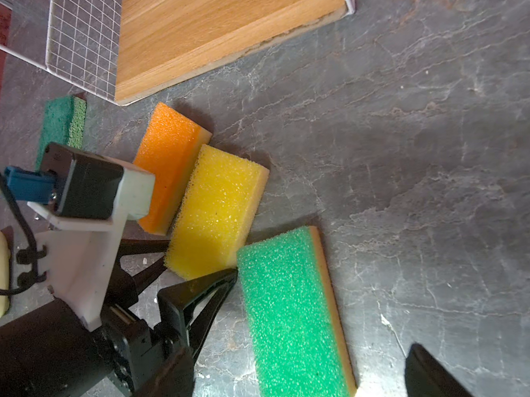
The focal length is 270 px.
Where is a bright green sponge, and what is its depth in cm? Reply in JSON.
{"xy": [304, 371], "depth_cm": 18.7}
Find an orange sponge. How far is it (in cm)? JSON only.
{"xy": [170, 146], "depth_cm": 27.0}
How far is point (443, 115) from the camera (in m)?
0.185
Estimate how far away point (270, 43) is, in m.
0.241
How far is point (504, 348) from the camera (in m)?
0.158
